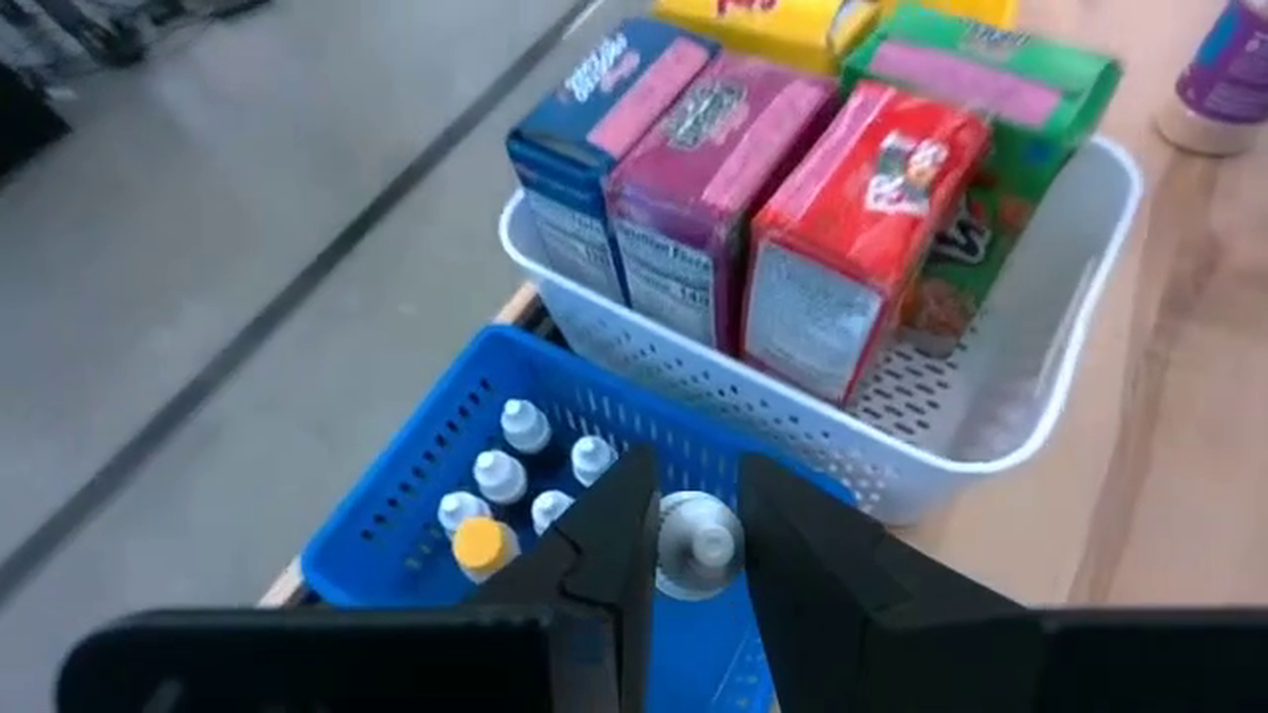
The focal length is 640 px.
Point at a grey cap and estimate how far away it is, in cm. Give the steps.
Position in the image: (696, 549)
Edges: (699, 492), (699, 599)
Size in the image = 599 - 492 = 107 px
True size ≈ 1.6 cm
Distance = focal length × true size / size in the image = 640 × 1.6 / 107 = 9.6 cm
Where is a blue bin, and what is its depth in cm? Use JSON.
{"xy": [428, 466], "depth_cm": 24.1}
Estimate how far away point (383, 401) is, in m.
1.295
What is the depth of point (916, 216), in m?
0.167
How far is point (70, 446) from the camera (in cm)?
133.5
